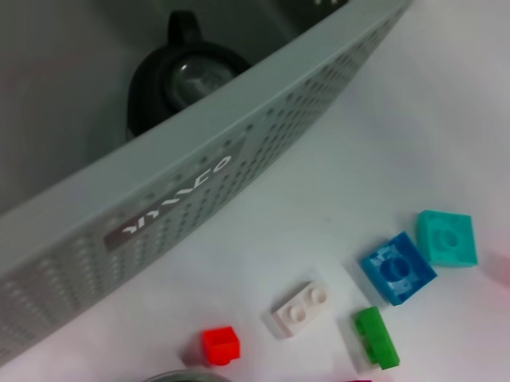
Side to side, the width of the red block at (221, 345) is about 0.7 inches.
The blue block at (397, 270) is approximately 1.3 inches in width.
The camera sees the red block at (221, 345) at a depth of 9.2 inches.
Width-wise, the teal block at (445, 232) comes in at 1.3 inches.
